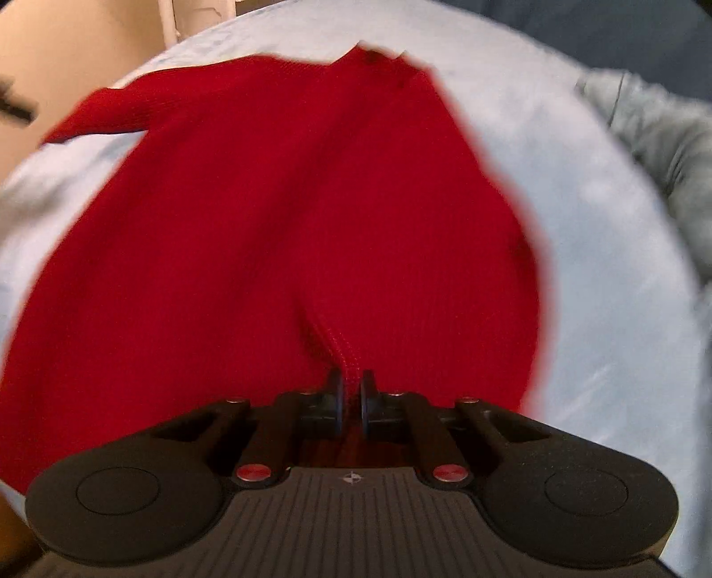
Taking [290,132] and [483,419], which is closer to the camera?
[483,419]

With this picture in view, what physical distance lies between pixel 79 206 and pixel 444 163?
356 millimetres

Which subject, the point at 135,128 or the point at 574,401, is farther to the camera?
the point at 135,128

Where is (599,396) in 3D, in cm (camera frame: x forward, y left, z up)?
(23.5, -22.7, -9.0)

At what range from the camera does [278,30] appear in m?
0.472

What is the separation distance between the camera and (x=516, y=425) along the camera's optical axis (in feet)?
0.248

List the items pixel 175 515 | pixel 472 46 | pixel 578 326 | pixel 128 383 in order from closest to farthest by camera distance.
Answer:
pixel 175 515, pixel 128 383, pixel 578 326, pixel 472 46

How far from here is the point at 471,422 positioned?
0.079 m

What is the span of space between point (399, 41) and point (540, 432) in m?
0.708

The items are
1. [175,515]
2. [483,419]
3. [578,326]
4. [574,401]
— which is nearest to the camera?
[175,515]

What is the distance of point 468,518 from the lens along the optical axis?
0.146ft

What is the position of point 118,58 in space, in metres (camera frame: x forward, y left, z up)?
(0.620, 0.724, 0.738)

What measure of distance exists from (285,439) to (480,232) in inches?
8.84

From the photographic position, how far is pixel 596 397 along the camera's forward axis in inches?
9.23

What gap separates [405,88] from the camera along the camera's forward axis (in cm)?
32.4

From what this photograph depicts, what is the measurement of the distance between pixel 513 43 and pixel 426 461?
3.592ft

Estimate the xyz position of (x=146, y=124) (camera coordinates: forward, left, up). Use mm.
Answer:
(281, 232, 195)

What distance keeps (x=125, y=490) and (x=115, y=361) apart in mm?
145

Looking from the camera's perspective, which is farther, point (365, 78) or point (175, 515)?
point (365, 78)

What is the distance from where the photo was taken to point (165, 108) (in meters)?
0.280

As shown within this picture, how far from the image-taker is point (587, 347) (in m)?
0.256

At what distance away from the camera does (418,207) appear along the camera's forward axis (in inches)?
9.64

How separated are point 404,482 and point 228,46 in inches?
24.90
